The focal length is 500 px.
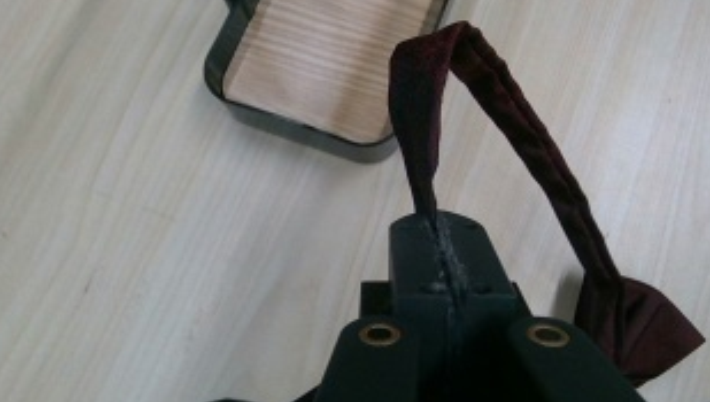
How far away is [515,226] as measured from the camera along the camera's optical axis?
0.802 feet

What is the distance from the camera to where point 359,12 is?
10.52 inches

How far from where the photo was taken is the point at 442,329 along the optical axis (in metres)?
0.08

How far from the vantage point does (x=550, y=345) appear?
2.72 inches

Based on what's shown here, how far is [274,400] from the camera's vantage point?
0.766 ft

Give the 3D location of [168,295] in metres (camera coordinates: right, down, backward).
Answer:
(-0.091, 0.046, -0.249)

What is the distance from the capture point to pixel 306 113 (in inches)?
10.08

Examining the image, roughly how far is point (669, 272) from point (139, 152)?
0.28 metres

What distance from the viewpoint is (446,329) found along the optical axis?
8.1 cm

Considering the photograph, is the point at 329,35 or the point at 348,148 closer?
the point at 348,148

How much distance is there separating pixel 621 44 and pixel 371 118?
0.468 ft

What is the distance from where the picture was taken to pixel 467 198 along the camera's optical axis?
0.25 metres

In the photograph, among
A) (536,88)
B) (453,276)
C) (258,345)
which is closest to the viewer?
(453,276)

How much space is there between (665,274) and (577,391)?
215 mm

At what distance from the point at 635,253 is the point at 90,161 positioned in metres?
0.28

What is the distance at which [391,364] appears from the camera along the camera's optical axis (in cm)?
6.6

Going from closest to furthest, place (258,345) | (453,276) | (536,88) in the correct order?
(453,276)
(258,345)
(536,88)

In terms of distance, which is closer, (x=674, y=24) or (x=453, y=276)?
(x=453, y=276)

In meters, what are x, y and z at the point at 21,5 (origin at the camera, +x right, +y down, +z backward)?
(-0.184, -0.108, -0.293)

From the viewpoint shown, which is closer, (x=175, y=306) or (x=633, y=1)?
(x=175, y=306)

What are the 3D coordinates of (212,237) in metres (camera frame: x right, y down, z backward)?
(-0.071, 0.019, -0.254)

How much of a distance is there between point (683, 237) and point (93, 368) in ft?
0.97

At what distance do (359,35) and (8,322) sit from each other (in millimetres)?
226
